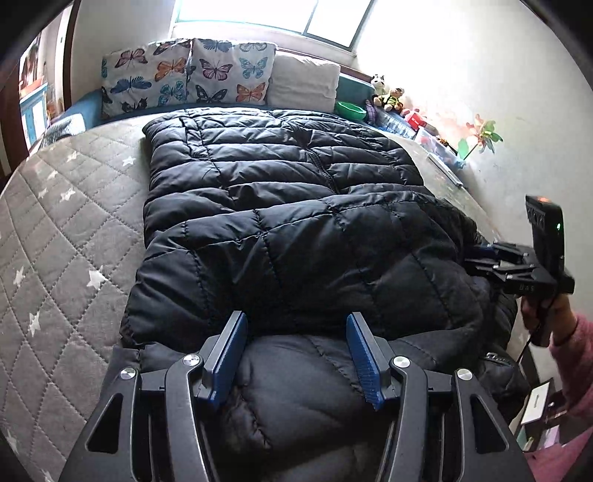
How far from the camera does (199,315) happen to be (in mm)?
121

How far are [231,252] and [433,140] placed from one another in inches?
76.28

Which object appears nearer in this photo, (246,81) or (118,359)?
(118,359)

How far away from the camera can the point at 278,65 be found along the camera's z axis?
1.228 meters

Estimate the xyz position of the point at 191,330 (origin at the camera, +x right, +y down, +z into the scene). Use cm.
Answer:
(-6.1, 4.3, 11.7)

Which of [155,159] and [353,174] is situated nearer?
[155,159]

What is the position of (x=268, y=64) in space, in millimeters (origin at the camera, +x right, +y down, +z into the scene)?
(-197, -1349, 1177)

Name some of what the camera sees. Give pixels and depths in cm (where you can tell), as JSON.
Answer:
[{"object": "butterfly pillows", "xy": [192, 73], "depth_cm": 100.5}, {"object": "pink sleeve", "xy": [570, 356]}, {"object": "black puffer jacket", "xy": [282, 207]}, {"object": "bed", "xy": [73, 223]}]

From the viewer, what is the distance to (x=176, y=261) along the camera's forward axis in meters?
0.129

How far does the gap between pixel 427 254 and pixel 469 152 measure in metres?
1.861

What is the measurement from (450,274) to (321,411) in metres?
0.147

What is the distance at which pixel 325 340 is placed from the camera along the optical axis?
0.137 meters

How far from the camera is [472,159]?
132.0 cm

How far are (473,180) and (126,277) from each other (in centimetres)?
209.1

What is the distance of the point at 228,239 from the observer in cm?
14.4

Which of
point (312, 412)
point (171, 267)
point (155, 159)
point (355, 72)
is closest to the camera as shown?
point (312, 412)

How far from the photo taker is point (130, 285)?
156mm

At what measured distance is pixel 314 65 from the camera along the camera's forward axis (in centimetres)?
132.0
